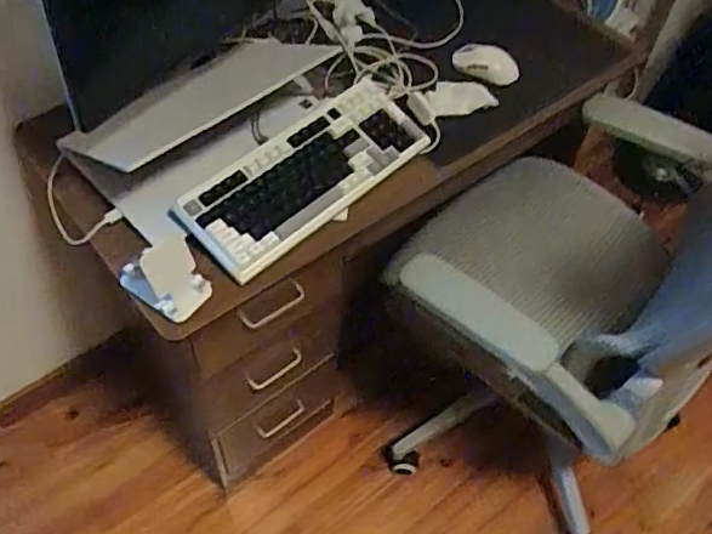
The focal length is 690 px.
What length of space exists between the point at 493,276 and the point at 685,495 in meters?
0.63

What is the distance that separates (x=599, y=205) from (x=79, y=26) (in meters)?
0.98

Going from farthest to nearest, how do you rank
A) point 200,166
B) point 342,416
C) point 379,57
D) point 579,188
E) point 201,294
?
point 342,416, point 579,188, point 379,57, point 200,166, point 201,294

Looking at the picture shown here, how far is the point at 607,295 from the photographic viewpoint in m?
1.39

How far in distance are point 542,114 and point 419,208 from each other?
0.26 metres

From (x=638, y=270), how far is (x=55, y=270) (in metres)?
1.15

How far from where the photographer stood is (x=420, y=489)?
4.689 ft

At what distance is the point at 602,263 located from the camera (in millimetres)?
1377

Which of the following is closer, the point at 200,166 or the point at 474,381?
the point at 200,166

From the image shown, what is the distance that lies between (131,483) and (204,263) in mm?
775

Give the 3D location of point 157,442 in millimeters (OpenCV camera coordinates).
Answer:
(-430, 379, 1481)

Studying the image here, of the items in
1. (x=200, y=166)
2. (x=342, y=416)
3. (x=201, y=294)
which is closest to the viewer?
(x=201, y=294)

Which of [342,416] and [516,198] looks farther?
[342,416]

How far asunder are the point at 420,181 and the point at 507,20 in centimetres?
47.3

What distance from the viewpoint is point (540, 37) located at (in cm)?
131.5

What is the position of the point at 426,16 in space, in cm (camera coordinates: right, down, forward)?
(12.8, -45.4, 124.3)

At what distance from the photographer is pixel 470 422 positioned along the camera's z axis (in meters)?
1.43

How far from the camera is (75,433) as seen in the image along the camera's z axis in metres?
1.49

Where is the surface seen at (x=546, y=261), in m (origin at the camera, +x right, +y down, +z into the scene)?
(0.382, -0.011, 1.377)

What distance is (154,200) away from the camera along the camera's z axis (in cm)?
106.6

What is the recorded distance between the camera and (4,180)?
1.11 metres

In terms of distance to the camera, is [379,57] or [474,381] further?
[474,381]

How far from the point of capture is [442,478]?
1.43 meters
